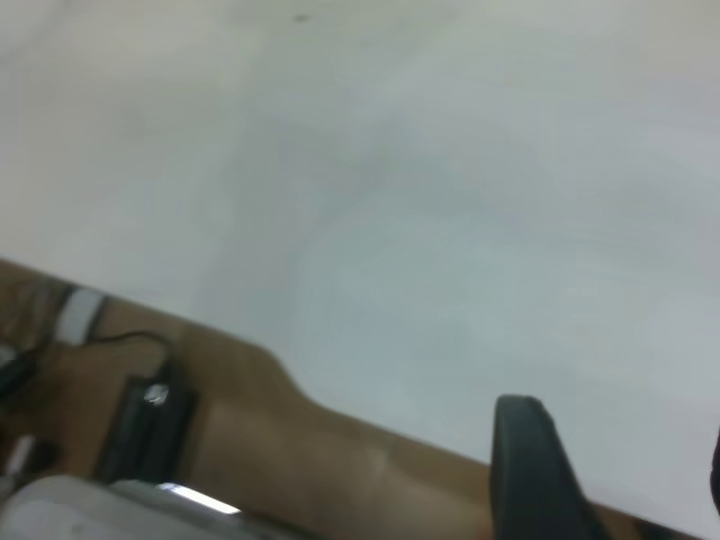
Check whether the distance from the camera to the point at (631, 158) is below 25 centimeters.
No

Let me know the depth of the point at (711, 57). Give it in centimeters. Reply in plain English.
The distance between the lens and the point at (711, 57) is 46.4 centimeters.

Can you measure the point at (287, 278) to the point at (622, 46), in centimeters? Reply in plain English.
Straight-line distance, the point at (287, 278) to the point at (622, 46): 28.1 centimeters.

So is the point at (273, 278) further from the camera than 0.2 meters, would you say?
Yes

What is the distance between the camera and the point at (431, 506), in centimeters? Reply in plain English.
The point at (431, 506) has a depth from the camera of 143.6 centimeters.

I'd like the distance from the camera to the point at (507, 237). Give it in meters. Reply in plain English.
From where the picture was taken, the point at (507, 237) is about 0.451 meters away.

